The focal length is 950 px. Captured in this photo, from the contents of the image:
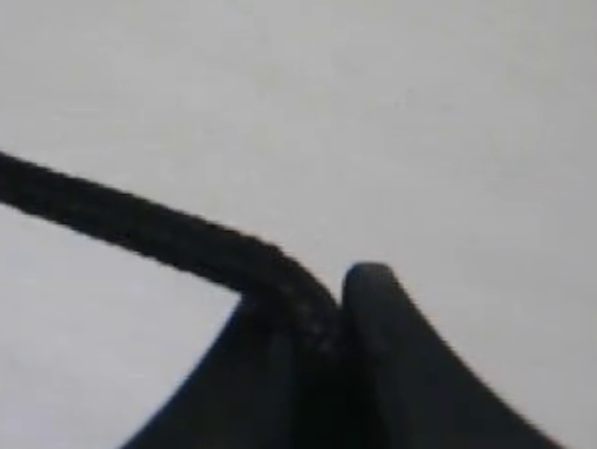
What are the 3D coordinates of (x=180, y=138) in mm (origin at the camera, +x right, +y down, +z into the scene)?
(-49, -35, 389)

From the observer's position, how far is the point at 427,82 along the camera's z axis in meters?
0.470

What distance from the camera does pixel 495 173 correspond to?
486 mm

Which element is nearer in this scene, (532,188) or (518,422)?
(518,422)

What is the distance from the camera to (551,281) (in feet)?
1.625

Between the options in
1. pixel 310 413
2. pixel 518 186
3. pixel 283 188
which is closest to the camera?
pixel 310 413

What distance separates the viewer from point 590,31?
0.546 m

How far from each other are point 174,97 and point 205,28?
3.6cm

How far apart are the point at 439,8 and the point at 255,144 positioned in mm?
139

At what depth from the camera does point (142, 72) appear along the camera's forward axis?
384 mm

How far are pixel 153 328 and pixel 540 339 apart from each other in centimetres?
20.9

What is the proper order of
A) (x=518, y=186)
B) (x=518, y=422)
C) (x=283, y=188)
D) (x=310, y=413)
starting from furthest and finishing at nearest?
(x=518, y=186)
(x=283, y=188)
(x=310, y=413)
(x=518, y=422)

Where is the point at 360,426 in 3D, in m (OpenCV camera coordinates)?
(0.006, 0.019, 0.095)

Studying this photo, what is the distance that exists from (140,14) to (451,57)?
172 millimetres

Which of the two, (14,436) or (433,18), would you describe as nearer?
(14,436)

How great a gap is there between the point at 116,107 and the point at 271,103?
0.241ft

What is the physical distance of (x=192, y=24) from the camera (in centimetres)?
40.0

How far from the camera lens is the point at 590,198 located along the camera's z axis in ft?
1.714

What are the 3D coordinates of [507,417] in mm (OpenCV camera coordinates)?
(17, 16, 83)

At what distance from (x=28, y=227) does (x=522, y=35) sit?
0.294m

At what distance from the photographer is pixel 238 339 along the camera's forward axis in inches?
3.86

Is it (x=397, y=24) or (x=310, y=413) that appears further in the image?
(x=397, y=24)

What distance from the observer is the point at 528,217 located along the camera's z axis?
0.494m
